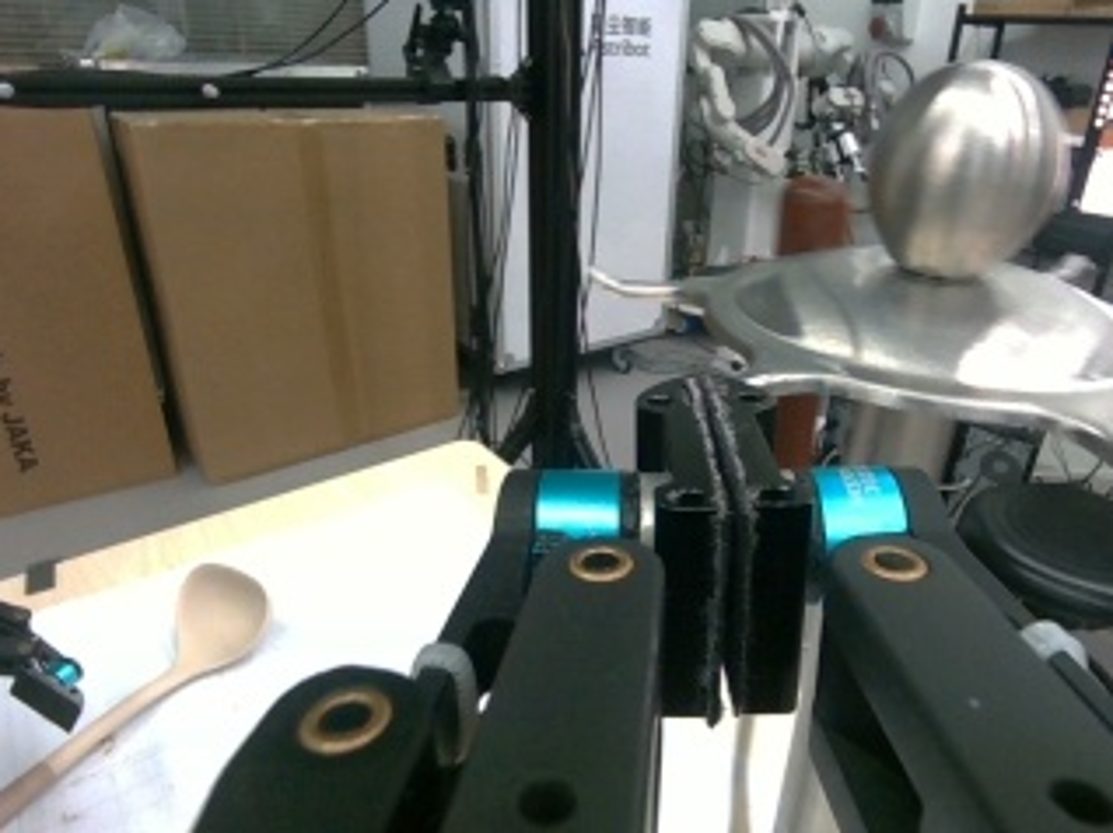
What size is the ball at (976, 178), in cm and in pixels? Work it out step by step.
Physical size ≈ 3.3 cm
Endpoints: (899, 101), (1035, 237)
Size in pixels = √((1035 − 899)² + (237 − 101)²) = 192 px
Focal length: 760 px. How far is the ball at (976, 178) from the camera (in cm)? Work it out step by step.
Depth = focal length × physical size / size in pixels = 760 × 3.3 / 192 = 13.1 cm
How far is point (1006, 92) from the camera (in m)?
0.12
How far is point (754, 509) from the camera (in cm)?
8.2
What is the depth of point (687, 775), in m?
0.49
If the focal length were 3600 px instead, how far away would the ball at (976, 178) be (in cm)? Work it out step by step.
Depth = focal length × physical size / size in pixels = 3600 × 3.3 / 192 = 61.9 cm
